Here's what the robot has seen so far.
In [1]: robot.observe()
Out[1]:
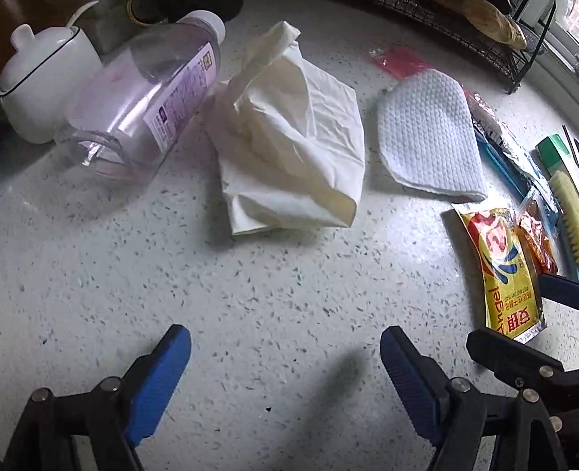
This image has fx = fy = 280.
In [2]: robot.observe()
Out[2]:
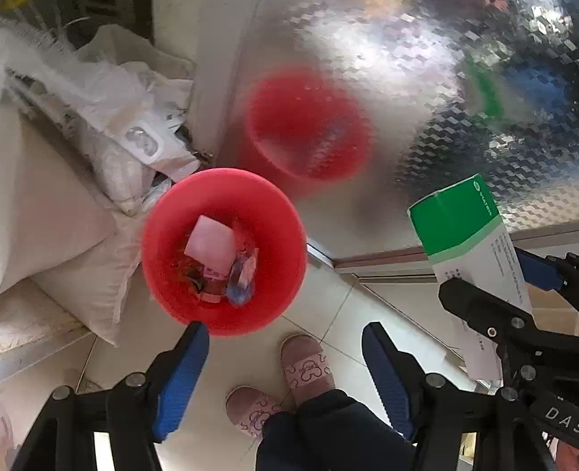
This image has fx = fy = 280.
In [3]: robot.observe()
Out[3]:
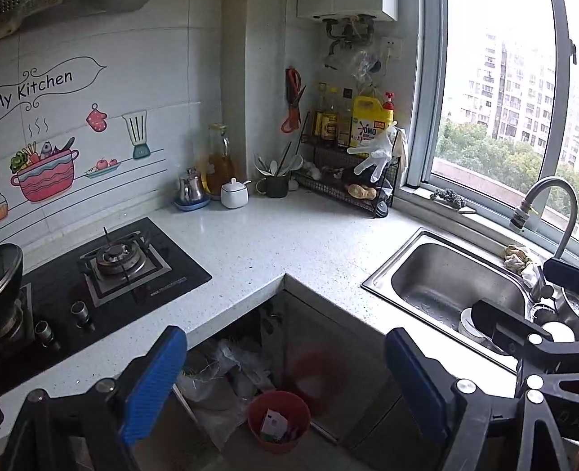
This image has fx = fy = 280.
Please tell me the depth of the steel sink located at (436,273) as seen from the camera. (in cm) 79.1 centimetres.
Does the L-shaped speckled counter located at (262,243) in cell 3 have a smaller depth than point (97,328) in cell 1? No.
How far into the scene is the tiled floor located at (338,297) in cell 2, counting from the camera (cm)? 65.2 centimetres.
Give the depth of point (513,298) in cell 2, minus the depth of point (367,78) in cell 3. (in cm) -67.4 centimetres.
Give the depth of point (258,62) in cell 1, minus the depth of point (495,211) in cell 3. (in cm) -65.2 centimetres.
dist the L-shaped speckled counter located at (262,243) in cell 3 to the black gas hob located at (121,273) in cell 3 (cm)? 36.6 centimetres.
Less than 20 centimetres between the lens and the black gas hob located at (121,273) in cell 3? No.
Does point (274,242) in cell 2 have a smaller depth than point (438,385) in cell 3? No.
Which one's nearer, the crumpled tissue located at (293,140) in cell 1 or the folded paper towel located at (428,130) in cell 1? The crumpled tissue.
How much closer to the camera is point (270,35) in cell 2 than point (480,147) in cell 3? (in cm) 57.0 centimetres.
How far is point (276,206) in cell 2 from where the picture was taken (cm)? 38.8 centimetres.
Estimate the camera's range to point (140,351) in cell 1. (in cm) 10.2 centimetres.
